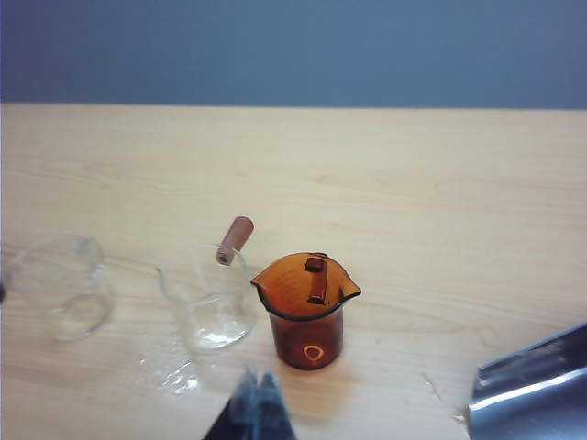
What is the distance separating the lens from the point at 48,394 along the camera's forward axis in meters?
0.292

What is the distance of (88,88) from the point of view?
2.269 ft

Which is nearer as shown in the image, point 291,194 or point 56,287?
point 56,287

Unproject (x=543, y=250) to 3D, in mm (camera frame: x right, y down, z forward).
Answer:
(210, 27, 359)

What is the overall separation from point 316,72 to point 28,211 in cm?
40.0

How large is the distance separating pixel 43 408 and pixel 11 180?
358 millimetres

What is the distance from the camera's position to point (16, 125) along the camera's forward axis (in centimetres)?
66.4

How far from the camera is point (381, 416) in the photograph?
26.2cm

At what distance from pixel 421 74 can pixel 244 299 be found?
0.394m

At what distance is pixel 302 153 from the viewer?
0.522m

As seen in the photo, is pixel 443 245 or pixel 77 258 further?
pixel 77 258

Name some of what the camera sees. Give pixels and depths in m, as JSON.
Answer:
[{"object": "table", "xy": [439, 183], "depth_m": 0.446}]

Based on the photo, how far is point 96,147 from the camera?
0.583 meters

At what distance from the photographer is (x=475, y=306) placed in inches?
12.61

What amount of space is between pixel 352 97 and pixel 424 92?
98 mm

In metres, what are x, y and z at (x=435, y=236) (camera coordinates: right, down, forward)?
(0.126, 0.016, 0.384)

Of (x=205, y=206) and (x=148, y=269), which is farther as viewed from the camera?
(x=205, y=206)

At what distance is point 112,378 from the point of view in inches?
11.75
